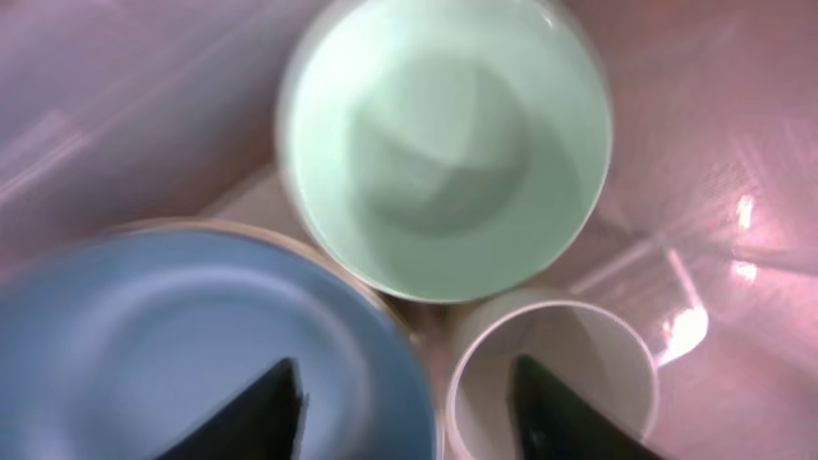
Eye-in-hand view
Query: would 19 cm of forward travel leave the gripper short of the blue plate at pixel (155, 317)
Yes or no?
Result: No
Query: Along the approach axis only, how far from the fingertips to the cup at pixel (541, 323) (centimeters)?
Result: 11.8 cm
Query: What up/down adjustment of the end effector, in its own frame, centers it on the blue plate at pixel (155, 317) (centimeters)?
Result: 5.2 cm down
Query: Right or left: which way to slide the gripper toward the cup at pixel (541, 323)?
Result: Right
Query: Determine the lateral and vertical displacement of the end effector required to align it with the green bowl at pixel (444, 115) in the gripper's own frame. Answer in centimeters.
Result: 1.7 cm right / 3.4 cm up
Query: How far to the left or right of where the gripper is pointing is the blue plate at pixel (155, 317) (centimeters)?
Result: 12.2 cm left
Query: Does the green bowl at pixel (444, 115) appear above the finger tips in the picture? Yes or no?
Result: Yes
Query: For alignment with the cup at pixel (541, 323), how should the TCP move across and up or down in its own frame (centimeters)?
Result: 7.5 cm right / 7.9 cm down
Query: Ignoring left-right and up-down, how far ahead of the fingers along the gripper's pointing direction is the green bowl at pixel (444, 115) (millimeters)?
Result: 133 mm
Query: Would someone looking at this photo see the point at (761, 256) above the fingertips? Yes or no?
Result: Yes
